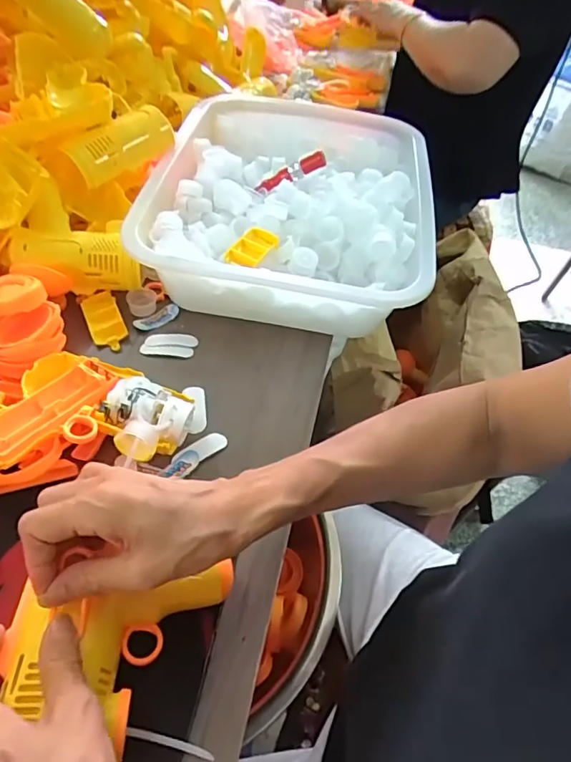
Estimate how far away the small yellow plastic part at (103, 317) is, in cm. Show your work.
Endpoints: (94, 293), (117, 351)
Physical size: about 6.2 cm
Size in the image = sqrt((117 - 94)^2 + (351 - 293)^2) = 62 px
Focal length: about 510 px
Distance = focal length * physical size / size in the image = 510 * 6.2 / 62 = 51.0 cm
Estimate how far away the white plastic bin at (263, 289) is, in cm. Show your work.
Endpoints: (121, 228), (435, 228)
Physical size: about 37.5 cm
Size in the image = 435 - 121 = 314 px
Distance = focal length * physical size / size in the image = 510 * 37.5 / 314 = 60.9 cm
